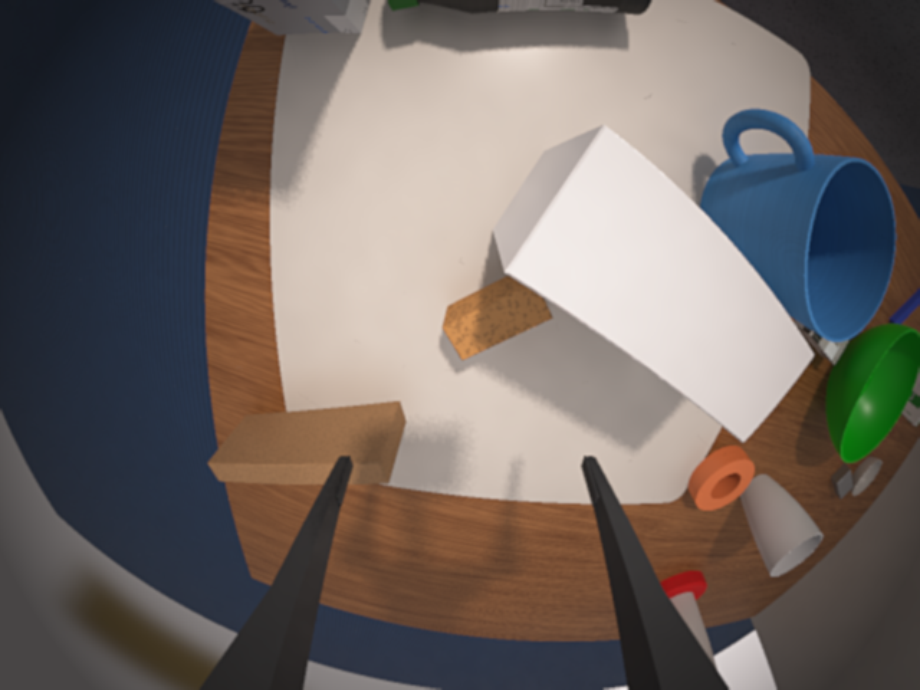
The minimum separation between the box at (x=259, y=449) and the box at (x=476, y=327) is 6.4cm.
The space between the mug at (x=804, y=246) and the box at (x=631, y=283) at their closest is 1.0cm.
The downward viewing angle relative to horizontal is 65 degrees.
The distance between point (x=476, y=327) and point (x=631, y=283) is 9.0cm.
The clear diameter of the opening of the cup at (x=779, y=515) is 5.8cm.
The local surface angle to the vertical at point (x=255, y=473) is 90 degrees.
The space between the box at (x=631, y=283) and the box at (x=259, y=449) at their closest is 12.4cm.
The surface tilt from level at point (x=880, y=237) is 90 degrees.
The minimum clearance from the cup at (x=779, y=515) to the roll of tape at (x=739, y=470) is 2.6cm.
